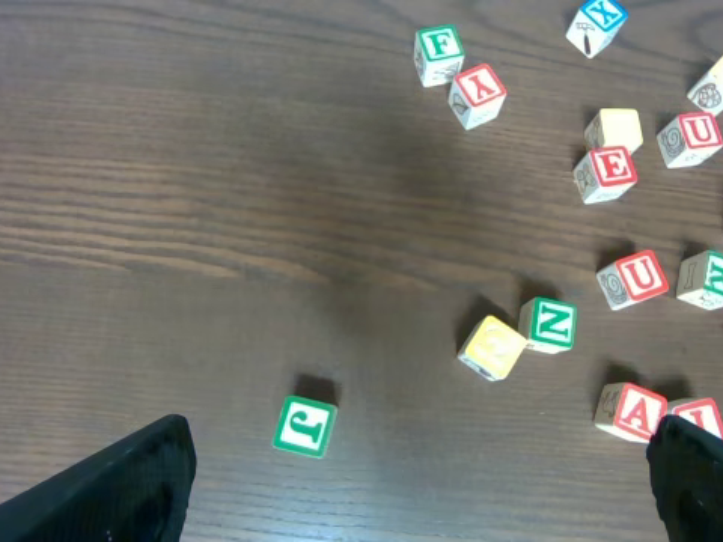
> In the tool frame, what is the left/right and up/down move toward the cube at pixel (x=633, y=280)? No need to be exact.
right by 15 cm, down by 8 cm
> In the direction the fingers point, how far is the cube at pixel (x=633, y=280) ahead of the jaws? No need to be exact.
22 cm
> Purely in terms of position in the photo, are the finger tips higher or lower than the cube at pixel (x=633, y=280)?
lower
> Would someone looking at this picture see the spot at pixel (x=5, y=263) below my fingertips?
no
